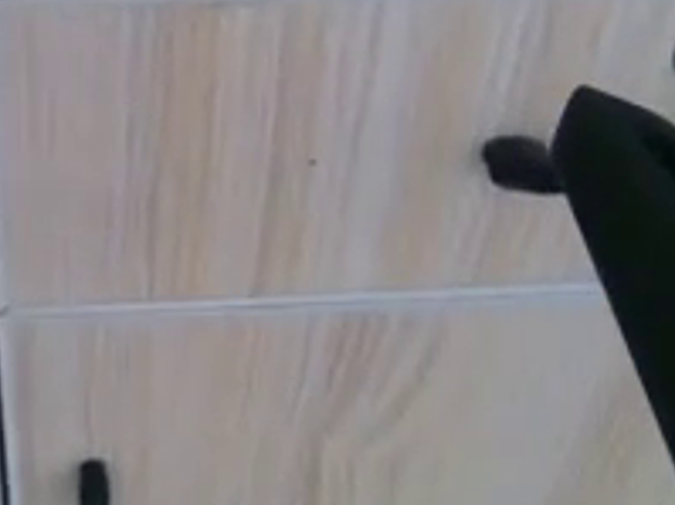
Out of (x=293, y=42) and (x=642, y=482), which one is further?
(x=642, y=482)

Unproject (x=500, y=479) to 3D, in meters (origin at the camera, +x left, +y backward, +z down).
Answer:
(-0.070, -0.561, 0.104)

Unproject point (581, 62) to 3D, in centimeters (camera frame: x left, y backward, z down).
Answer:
(-7.4, -38.0, -6.1)

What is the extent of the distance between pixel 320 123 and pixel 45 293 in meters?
0.116

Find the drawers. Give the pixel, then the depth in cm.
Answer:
(330, 174), 38.8 cm

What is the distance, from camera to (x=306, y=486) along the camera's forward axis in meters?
0.528

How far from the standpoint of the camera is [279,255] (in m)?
0.411

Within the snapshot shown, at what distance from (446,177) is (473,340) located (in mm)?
96

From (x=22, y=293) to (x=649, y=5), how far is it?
0.740 ft

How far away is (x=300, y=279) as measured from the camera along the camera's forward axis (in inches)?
16.66

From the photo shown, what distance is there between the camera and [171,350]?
1.425ft

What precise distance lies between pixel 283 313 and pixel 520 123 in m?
0.112

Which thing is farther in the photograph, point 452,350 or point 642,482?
point 642,482

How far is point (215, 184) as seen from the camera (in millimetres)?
376

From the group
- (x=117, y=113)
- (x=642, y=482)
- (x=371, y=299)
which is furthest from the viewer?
(x=642, y=482)

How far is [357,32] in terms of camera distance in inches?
13.64

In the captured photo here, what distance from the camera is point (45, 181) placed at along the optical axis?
1.160ft

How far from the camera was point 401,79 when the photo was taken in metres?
0.366
